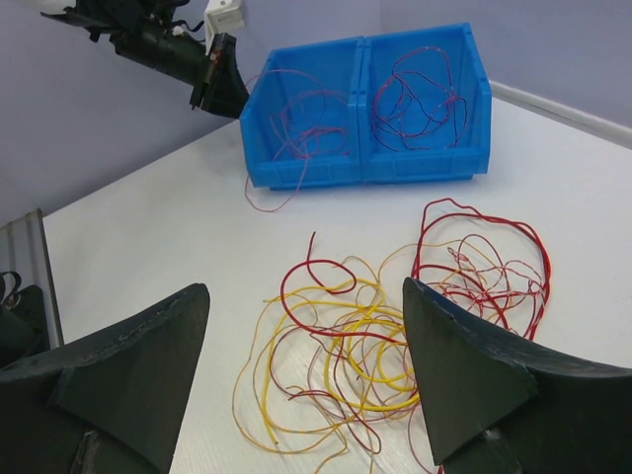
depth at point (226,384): 15 in
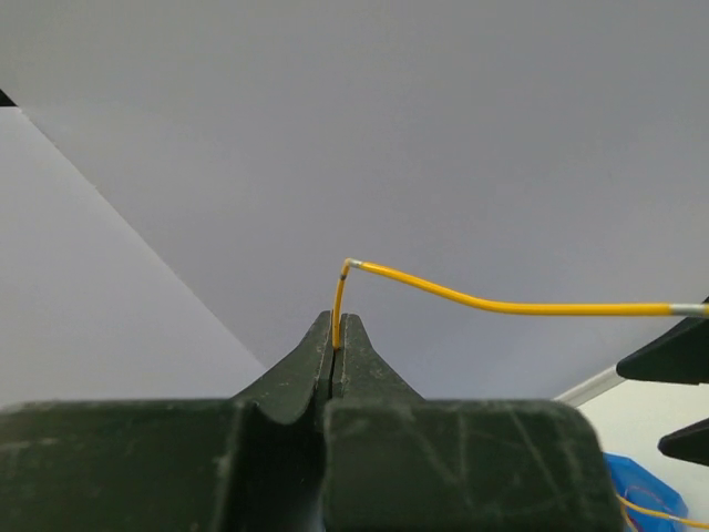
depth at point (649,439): 25 in
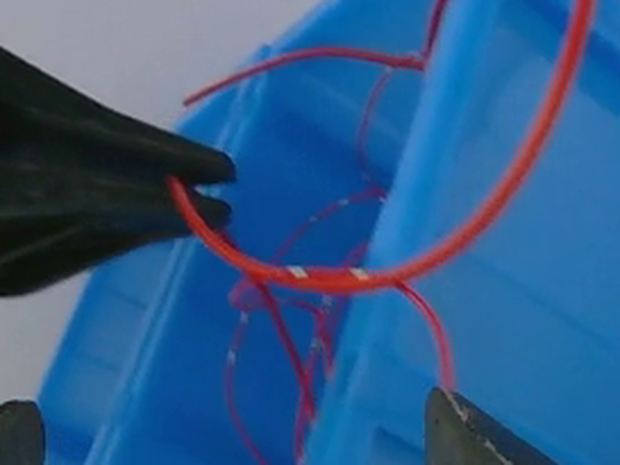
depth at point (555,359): 9 in
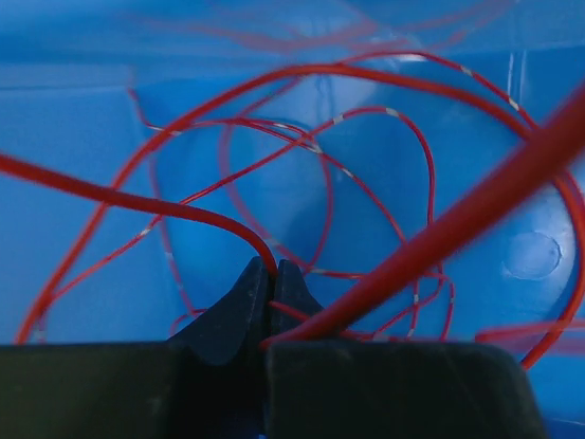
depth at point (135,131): 7 in
